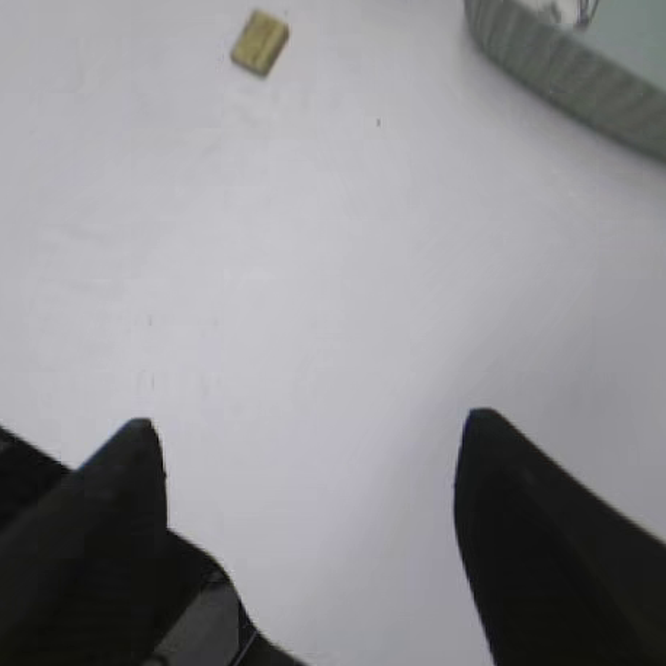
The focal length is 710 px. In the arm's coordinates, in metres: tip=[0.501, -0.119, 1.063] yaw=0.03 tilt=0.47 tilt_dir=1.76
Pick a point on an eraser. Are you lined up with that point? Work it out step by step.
Eraser: pixel (261, 41)
Where the gripper would land: (343, 383)
Gap right in the picture: about -0.043 m
Gap up in the picture: about 0.190 m
Picture right, in the arm's axes = (cos(yaw), sin(yaw)) = (cos(0.03), sin(0.03)) = (1.000, 0.030)
Picture up, in the arm's axes = (-sin(yaw), cos(yaw)) = (-0.030, 1.000)
Move = gap right * picture right + gap up * picture up = -0.043 * (1.000, 0.030) + 0.190 * (-0.030, 1.000) = (-0.049, 0.189) m
Target = tip + move = (0.501, -0.119) + (-0.049, 0.189) = (0.452, 0.070) m
Length of the move = sqrt((-0.049)^2 + 0.189^2) = 0.195 m
Lined up (within 0.02 m)? 0.195 >= 0.02, so no
